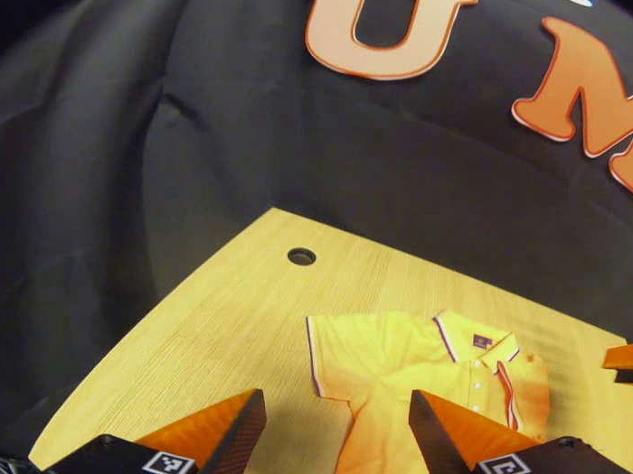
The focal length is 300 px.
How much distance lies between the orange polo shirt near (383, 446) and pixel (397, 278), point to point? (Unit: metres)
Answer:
0.384
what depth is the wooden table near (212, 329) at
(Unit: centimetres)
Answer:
40.3
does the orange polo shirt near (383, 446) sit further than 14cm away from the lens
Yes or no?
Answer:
yes
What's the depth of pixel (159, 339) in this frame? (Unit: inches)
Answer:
14.3
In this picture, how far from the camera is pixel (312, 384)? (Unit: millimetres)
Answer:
340
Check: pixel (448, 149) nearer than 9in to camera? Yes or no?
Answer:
no
